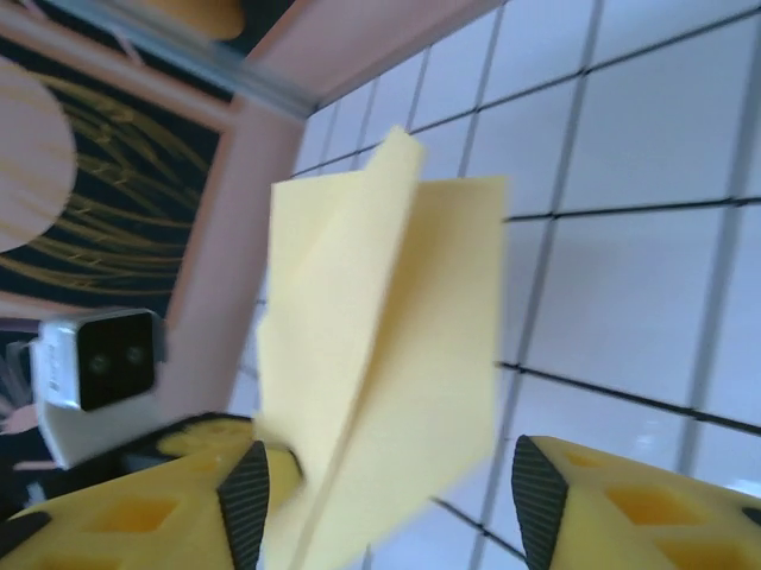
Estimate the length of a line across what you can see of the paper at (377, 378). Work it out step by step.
Physical size: about 14.2 cm
Edge pixels: (373, 538), (385, 142)
Size in the image = sqrt((385 - 373)^2 + (538 - 142)^2) = 396 px
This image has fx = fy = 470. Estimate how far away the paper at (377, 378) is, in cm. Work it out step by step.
Distance from the camera = focal length * physical size / size in the image = 470 * 14.2 / 396 = 16.9 cm
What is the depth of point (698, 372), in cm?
21.1
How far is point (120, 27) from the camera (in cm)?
63.2
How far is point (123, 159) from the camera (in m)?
0.656
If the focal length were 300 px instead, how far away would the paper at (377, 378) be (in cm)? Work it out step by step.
Distance from the camera = focal length * physical size / size in the image = 300 * 14.2 / 396 = 10.8 cm
